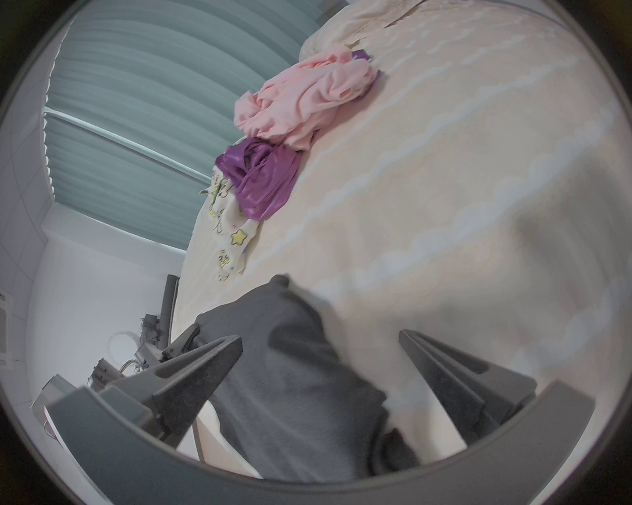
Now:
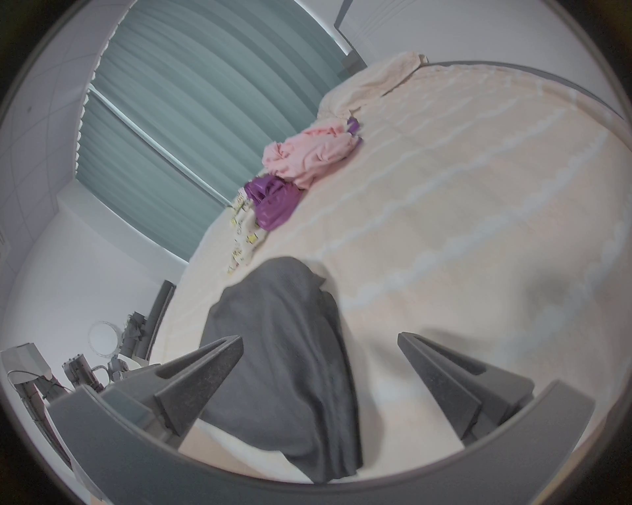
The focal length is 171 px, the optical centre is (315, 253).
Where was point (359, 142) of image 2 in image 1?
[379, 74]
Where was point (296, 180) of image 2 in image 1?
[289, 139]
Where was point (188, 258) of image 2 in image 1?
[186, 250]
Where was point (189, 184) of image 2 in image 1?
[168, 171]
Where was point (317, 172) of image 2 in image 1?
[320, 122]
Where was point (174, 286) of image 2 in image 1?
[178, 279]
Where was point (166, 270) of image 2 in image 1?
[167, 265]
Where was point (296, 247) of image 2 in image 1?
[311, 255]
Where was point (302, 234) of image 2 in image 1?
[318, 231]
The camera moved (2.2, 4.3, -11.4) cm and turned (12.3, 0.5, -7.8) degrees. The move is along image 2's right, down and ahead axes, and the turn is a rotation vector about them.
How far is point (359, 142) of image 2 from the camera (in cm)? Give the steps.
In image 1: (379, 74)
Lens distortion: too large to triangulate
Depth ~ 33.1 cm
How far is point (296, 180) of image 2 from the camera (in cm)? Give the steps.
In image 1: (289, 139)
Lens distortion: too large to triangulate
Depth ~ 35.4 cm
